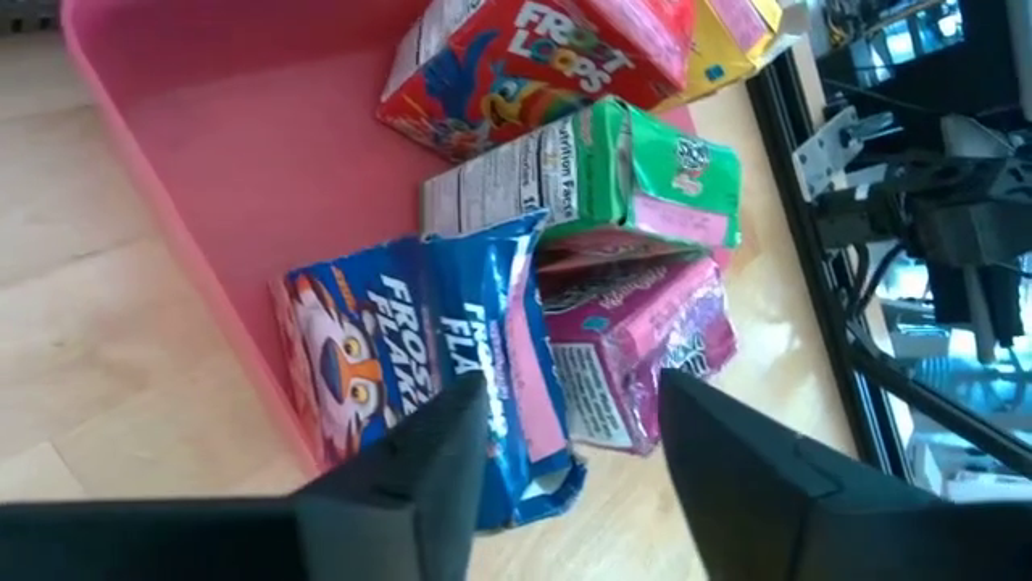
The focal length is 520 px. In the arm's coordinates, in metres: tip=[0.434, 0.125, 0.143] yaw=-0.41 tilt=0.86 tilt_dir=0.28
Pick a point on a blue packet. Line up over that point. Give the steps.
Blue packet: pixel (411, 380)
Going straight down, the gripper lands at: (424, 385)
Error right in the picture: about -0.004 m
Error up in the picture: about 0.002 m
Picture right, in the arm's axes = (cos(yaw), sin(yaw)) = (cos(-0.41), sin(-0.41)) = (0.917, -0.399)
Picture up, in the arm's axes = (-sin(yaw), cos(yaw)) = (0.399, 0.917)
Move = error right * picture right + error up * picture up = -0.004 * (0.917, -0.399) + 0.002 * (0.399, 0.917) = (-0.003, 0.003) m
Target = tip + move = (0.434, 0.125) + (-0.003, 0.003) = (0.431, 0.128) m
Length of the move = sqrt((-0.003)^2 + 0.003^2) = 0.004 m
Lined up before moving (within 0.02 m)? 0.004 < 0.02, so yes
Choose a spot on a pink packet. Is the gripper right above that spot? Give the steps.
Pink packet: pixel (637, 346)
Going straight down, the gripper lands at: (424, 385)
Error right in the picture: about 0.049 m
Error up in the picture: about 0.011 m
Picture right, in the arm's axes = (cos(yaw), sin(yaw)) = (cos(-0.41), sin(-0.41)) = (0.917, -0.399)
Picture up, in the arm's axes = (-sin(yaw), cos(yaw)) = (0.399, 0.917)
Move = error right * picture right + error up * picture up = 0.049 * (0.917, -0.399) + 0.011 * (0.399, 0.917) = (0.049, -0.009) m
Target = tip + move = (0.434, 0.125) + (0.049, -0.009) = (0.483, 0.116) m
Length of the move = sqrt(0.049^2 + (-0.009)^2) = 0.050 m
Lined up (within 0.02 m)? 0.050 >= 0.02, so no
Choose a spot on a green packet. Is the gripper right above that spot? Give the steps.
Green packet: pixel (645, 168)
Going straight down, the gripper lands at: (424, 385)
Error right in the picture: about 0.053 m
Error up in the picture: about 0.068 m
Picture right, in the arm's axes = (cos(yaw), sin(yaw)) = (cos(-0.41), sin(-0.41)) = (0.917, -0.399)
Picture up, in the arm's axes = (-sin(yaw), cos(yaw)) = (0.399, 0.917)
Move = error right * picture right + error up * picture up = 0.053 * (0.917, -0.399) + 0.068 * (0.399, 0.917) = (0.076, 0.041) m
Target = tip + move = (0.434, 0.125) + (0.076, 0.041) = (0.510, 0.166) m
Length of the move = sqrt(0.076^2 + 0.041^2) = 0.086 m
Lined up (within 0.02 m)? 0.086 >= 0.02, so no
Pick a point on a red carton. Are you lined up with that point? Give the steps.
Red carton: pixel (516, 66)
Going straight down, the gripper lands at: (424, 385)
Error right in the picture: about 0.035 m
Error up in the picture: about 0.115 m
Picture right, in the arm's axes = (cos(yaw), sin(yaw)) = (cos(-0.41), sin(-0.41)) = (0.917, -0.399)
Picture up, in the arm's axes = (-sin(yaw), cos(yaw)) = (0.399, 0.917)
Move = error right * picture right + error up * picture up = 0.035 * (0.917, -0.399) + 0.115 * (0.399, 0.917) = (0.078, 0.091) m
Target = tip + move = (0.434, 0.125) + (0.078, 0.091) = (0.512, 0.216) m
Length of the move = sqrt(0.078^2 + 0.091^2) = 0.120 m
Lined up (within 0.02 m)? 0.120 >= 0.02, so no
